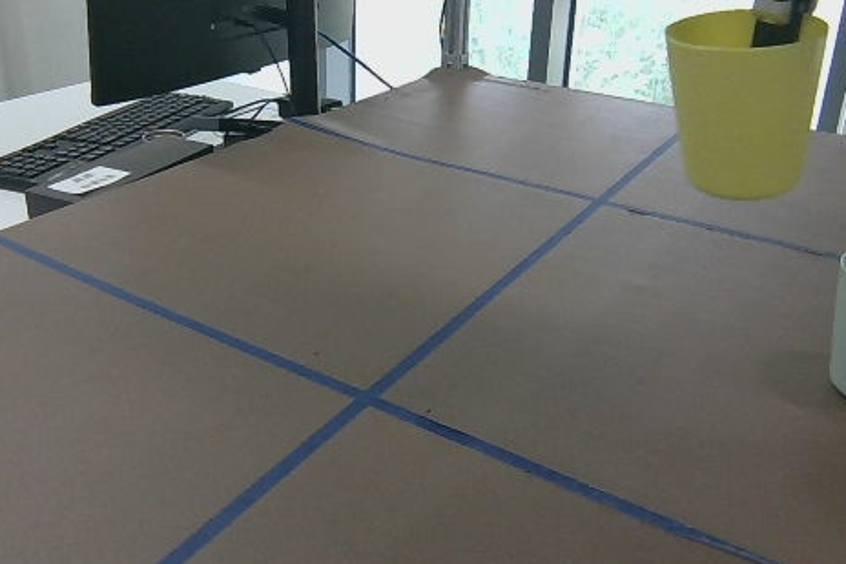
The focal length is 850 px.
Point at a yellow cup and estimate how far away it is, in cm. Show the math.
Position in the image: (746, 95)
Endpoints: (729, 198), (748, 11)
Size in pixels = √((748 − 729)² + (198 − 11)²) = 188 px
Physical size ≈ 10.2 cm
Distance from the camera = focal length × physical size / size in pixels = 850 × 10.2 / 188 = 46.1 cm
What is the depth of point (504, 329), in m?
0.605
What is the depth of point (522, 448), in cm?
48.5
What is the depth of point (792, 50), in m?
0.429
